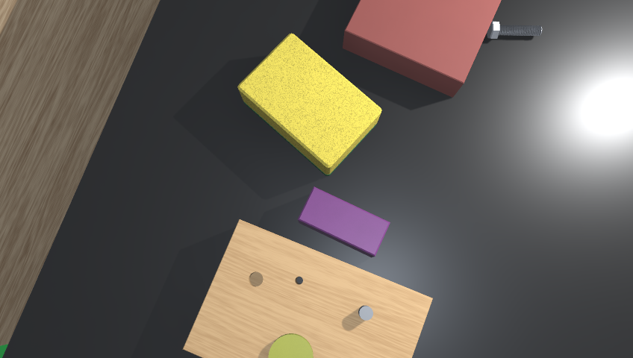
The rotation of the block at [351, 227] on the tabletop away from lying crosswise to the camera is 26 degrees.
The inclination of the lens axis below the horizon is 79 degrees.
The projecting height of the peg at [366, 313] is 1.0cm.
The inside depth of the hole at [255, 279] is 0.9cm.
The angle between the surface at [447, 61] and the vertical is 90 degrees.
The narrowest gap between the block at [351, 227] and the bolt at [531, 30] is 20.7cm.
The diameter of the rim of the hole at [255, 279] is 1.2cm.
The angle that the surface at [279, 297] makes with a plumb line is 90 degrees.
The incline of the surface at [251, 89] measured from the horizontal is 0 degrees.
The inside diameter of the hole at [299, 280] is 0.7cm.
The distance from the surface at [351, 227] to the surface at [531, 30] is 25.9cm.
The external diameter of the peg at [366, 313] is 1.1cm.
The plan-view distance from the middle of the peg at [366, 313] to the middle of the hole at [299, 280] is 5.9cm.
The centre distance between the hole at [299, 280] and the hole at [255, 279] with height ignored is 3.5cm.
